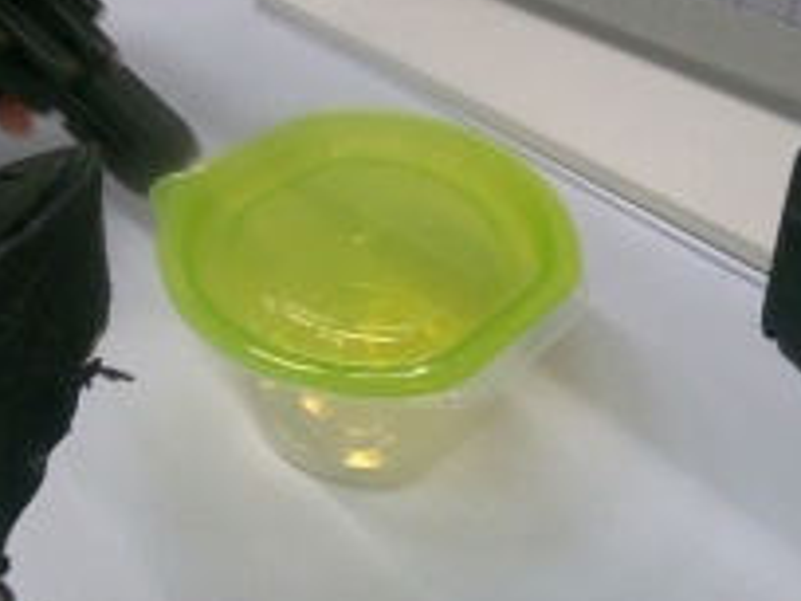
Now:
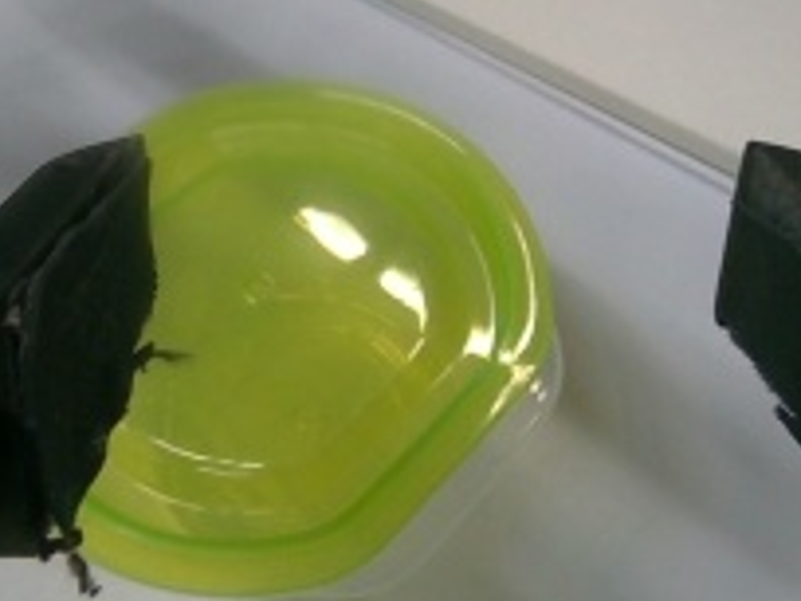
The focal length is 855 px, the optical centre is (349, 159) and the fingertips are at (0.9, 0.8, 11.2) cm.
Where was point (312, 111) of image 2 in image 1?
[403, 132]
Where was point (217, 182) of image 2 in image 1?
[325, 177]
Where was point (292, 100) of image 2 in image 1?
[387, 123]
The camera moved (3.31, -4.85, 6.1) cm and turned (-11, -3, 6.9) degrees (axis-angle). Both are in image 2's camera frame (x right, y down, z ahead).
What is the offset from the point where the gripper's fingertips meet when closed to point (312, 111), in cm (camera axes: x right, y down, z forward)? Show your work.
Match in image 1: (403, 132)
Lens distortion: small
Without the rotation = (403, 132) rotated by (11, 3, -6.9) degrees = (436, -45)
Shift in y = -45 - 111 = -156 px
Pixels from centre = -45 - 159 = -204 px
Depth = (focal length * move down - pixels from centre * move ahead) / shift = (855 * (-4.85) - (-204) * 6.1) / (-156) = (-4146.75 - (-1244.4)) / (-156) = -2902.35 / (-156) = 18.6 cm
Right of the camera = (x - centre x) * depth / focal length = (312 - 349) * 18.6 / 855 = -0.8 cm
Down from the camera = (y - centre y) * depth / focal length = (111 - 159) * 18.6 / 855 = -1.0 cm
From the fingertips = (right, down, depth) - fingertips = (-0.8, -1.0, 18.6) - (0.9, 0.8, 11.2) = (-1.7, -1.8, 7.4) cm
Is that point where the fingertips would close? no
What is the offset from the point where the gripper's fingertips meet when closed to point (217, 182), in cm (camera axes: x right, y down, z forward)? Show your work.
Match in image 1: (325, 177)
Lens distortion: small
Without the rotation = (325, 177) rotated by (11, 3, -6.9) degrees = (362, 12)
Shift in y = 12 - 182 = -170 px
Pixels from centre = 12 - 159 = -147 px
Depth = (focal length * move down - pixels from centre * move ahead) / shift = (855 * (-4.85) - (-147) * 6.1) / (-170) = (-4146.75 - (-896.7)) / (-170) = -3250.05 / (-170) = 19.1 cm
Right of the camera = (x - centre x) * depth / focal length = (217 - 349) * 19.1 / 855 = -2.9 cm
Down from the camera = (y - centre y) * depth / focal length = (182 - 159) * 19.1 / 855 = 0.5 cm
From the fingertips = (right, down, depth) - fingertips = (-2.9, 0.5, 19.1) - (0.9, 0.8, 11.2) = (-3.8, -0.3, 7.9) cm
Is that point where the fingertips would close? no
